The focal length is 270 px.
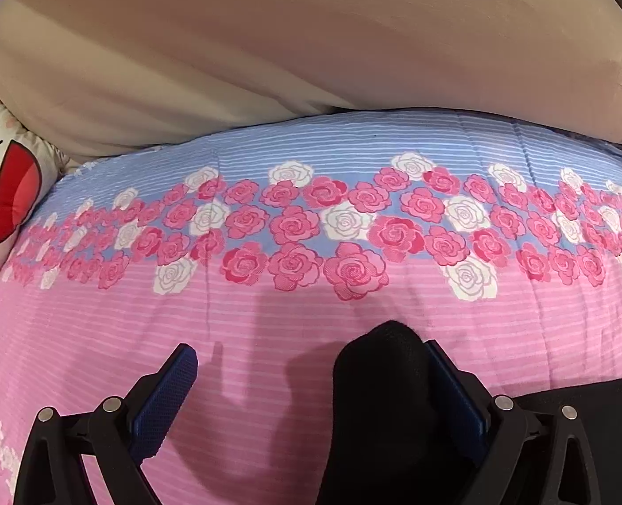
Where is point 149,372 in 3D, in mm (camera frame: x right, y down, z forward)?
(-95, 70, 129)

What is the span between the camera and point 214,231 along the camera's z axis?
19.3cm

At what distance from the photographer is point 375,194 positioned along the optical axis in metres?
0.196

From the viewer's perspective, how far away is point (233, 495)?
0.282 ft

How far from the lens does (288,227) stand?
18.6 centimetres

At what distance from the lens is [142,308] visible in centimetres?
15.9

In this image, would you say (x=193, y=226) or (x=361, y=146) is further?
(x=361, y=146)

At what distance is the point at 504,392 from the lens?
100 millimetres

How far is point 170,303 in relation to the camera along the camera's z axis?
159mm

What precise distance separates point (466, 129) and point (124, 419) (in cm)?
33.4

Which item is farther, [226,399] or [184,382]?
[226,399]

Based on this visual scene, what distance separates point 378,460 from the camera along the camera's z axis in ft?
0.256

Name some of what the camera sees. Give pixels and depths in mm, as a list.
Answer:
- beige fabric backdrop [305, 61]: 200 mm
- pink rose-print bedspread [216, 327]: 145 mm

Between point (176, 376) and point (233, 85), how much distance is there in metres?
0.258

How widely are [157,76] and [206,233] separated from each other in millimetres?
188

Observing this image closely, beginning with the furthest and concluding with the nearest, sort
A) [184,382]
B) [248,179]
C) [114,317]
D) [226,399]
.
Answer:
[248,179] > [114,317] > [226,399] > [184,382]

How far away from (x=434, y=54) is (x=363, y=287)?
201mm

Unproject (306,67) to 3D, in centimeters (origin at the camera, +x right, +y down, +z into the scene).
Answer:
(-0.3, -16.7, 20.6)
